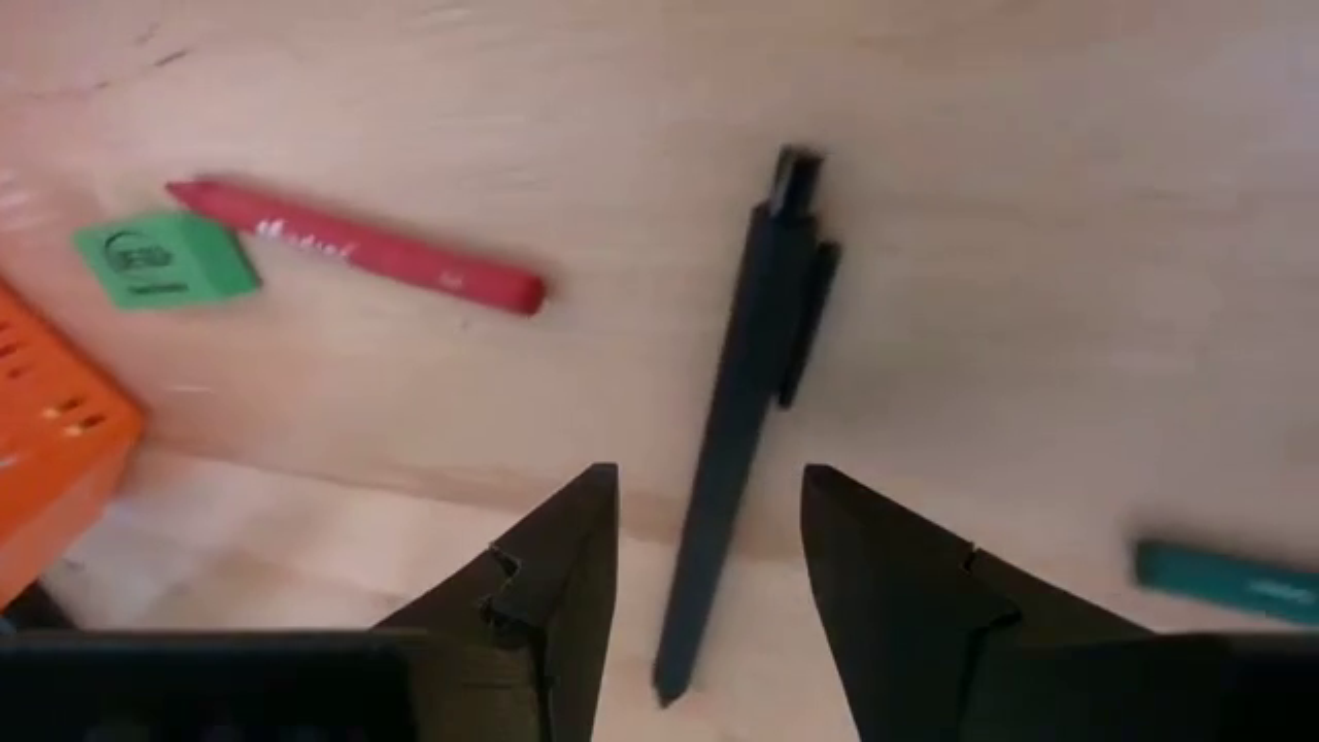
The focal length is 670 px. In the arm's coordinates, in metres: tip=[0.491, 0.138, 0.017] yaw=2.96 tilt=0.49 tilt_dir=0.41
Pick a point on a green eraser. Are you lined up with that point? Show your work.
Green eraser: at (167, 260)
Going straight down, the gripper lands at: (740, 445)
Gap right in the image ≈ -0.137 m
Gap up in the image ≈ 0.010 m
Image right, in the arm's axes = (cos(yaw), sin(yaw)) = (cos(2.96), sin(2.96)) = (-0.984, 0.181)
Image up, in the arm's axes = (-sin(yaw), cos(yaw)) = (-0.181, -0.984)
Move = gap right · image right + gap up · image up = -0.137 · (-0.984, 0.181) + 0.010 · (-0.181, -0.984) = (0.133, -0.035) m
New position = tip + move = (0.491, 0.138) + (0.133, -0.035) = (0.624, 0.103) m
Length of the move = √(0.133² + (-0.035)²) = 0.138 m
Lined up (within 0.02 m)? 0.138 ≥ 0.02, so no
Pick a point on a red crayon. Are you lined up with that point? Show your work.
Red crayon: at (400, 258)
Going straight down, the gripper lands at: (740, 445)
Gap right in the image ≈ -0.068 m
Gap up in the image ≈ 0.023 m
Image right, in the arm's axes = (cos(yaw), sin(yaw)) = (cos(2.96), sin(2.96)) = (-0.984, 0.181)
Image up, in the arm's axes = (-sin(yaw), cos(yaw)) = (-0.181, -0.984)
Move = gap right · image right + gap up · image up = -0.068 · (-0.984, 0.181) + 0.023 · (-0.181, -0.984) = (0.063, -0.035) m
New position = tip + move = (0.491, 0.138) + (0.063, -0.035) = (0.554, 0.103) m
Length of the move = √(0.063² + (-0.035)²) = 0.072 m
Lined up (within 0.02 m)? 0.072 ≥ 0.02, so no
